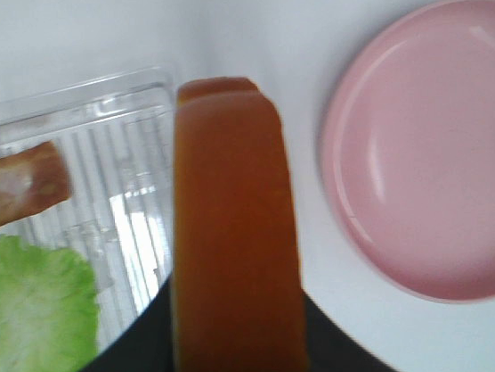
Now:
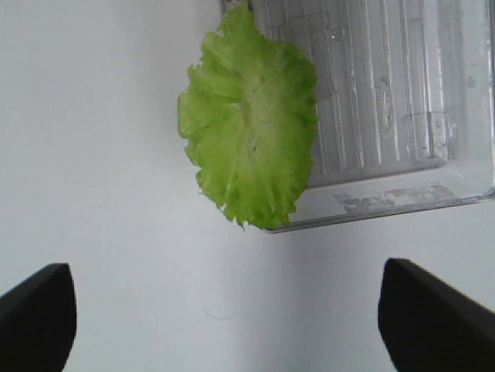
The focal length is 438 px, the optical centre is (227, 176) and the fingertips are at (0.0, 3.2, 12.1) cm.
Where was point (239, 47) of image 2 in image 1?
out of view
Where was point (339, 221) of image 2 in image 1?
out of view
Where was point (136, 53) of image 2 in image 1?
out of view
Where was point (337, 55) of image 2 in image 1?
[111, 254]
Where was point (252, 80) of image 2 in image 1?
[12, 300]
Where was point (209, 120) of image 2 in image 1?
out of view
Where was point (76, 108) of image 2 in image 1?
out of view
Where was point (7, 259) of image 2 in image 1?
out of view
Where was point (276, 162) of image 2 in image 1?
[48, 364]
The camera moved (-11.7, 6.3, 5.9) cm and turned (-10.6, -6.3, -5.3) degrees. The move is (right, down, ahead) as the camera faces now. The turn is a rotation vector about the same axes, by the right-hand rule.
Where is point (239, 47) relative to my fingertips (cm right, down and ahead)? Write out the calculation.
Match in image 1: out of view, so can't triangulate
Depth by eye: about 22.1 cm
Right of the camera = (x - centre x) * depth / focal length = (239 - 227) * 22.1 / 438 = 0.6 cm
Down from the camera = (y - centre y) * depth / focal length = (47 - 176) * 22.1 / 438 = -6.5 cm
From the fingertips = (right, down, depth) - fingertips = (0.6, -6.5, 22.1) - (0.0, 3.2, 12.1) = (0.6, -9.7, 10.0) cm
Would closing now pinch that exact spot? no
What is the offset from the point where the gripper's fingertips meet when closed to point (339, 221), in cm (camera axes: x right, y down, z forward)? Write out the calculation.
Match in image 1: out of view, so can't triangulate
Depth by eye: about 24.2 cm
Right of the camera = (x - centre x) * depth / focal length = (339 - 227) * 24.2 / 438 = 6.2 cm
Down from the camera = (y - centre y) * depth / focal length = (221 - 176) * 24.2 / 438 = 2.5 cm
From the fingertips = (right, down, depth) - fingertips = (6.2, 2.5, 24.2) - (0.0, 3.2, 12.1) = (6.2, -0.7, 12.1) cm
Would closing now pinch that exact spot? no
